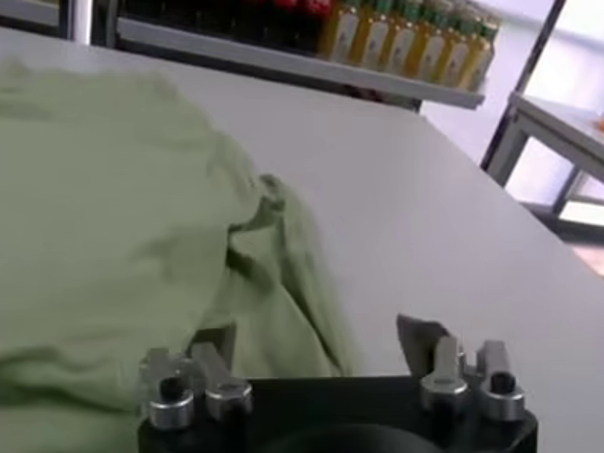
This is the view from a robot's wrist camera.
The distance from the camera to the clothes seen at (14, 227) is 28.4 cm.
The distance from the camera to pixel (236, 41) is 105.5 cm.
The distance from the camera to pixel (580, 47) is 200.4 cm.
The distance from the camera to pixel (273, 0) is 105.2 cm.
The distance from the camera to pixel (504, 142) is 117.1 cm.
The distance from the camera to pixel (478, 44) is 119.6 cm.
